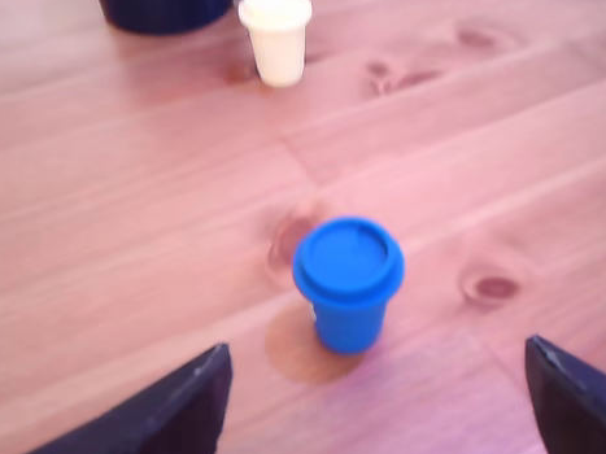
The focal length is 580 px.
In three-dimensional space, how far apart are the cream capsule at column 278, row 33 and the wooden table at column 557, row 131? Answer: Roughly 14.9 cm.
In three-dimensional space, how far apart are the bright blue capsule at column 349, row 282 and pixel column 308, row 253? Answer: Roughly 1.8 cm.
In three-dimensional space, how far apart are pixel column 81, row 192 and pixel column 326, row 153? Answer: Roughly 11.3 cm.
In three-dimensional space, how far apart are pixel column 236, row 171 and pixel column 496, row 432? Answer: Roughly 16.1 cm.
In three-dimensional space, how far apart are pixel column 588, row 113 and pixel column 550, row 105? Answer: Roughly 1.9 cm.
Say the depth of the bright blue capsule at column 349, row 282. Answer: Roughly 18.1 cm.
Report the depth value at the cream capsule at column 278, row 33. Answer: Roughly 29.6 cm.
